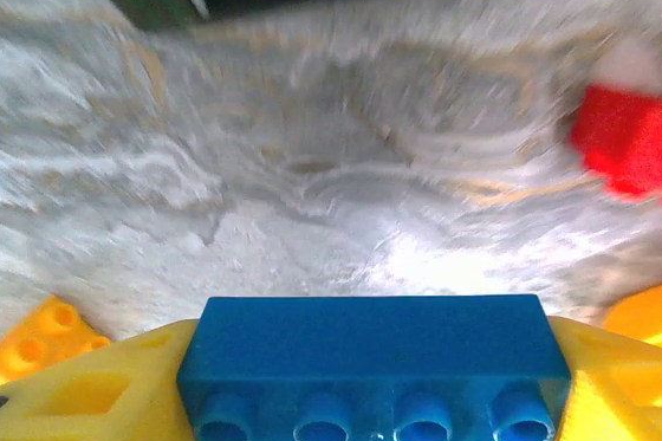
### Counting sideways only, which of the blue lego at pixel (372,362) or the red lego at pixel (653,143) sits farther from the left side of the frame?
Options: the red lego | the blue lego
the red lego

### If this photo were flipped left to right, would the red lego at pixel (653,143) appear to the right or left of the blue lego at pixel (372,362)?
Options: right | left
left

